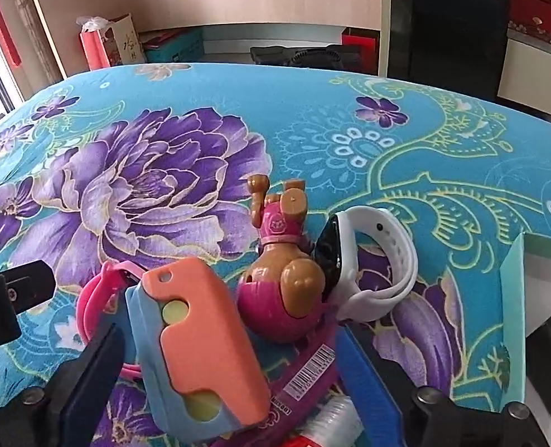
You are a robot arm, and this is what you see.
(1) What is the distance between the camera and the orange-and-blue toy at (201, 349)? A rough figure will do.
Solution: Around 11 centimetres.
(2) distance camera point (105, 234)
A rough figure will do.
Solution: The camera is 19 centimetres from point (105, 234).
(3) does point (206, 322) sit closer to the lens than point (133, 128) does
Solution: Yes
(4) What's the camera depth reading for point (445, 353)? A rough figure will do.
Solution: That's 14 centimetres.
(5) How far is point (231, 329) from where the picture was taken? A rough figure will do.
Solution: Around 12 centimetres.
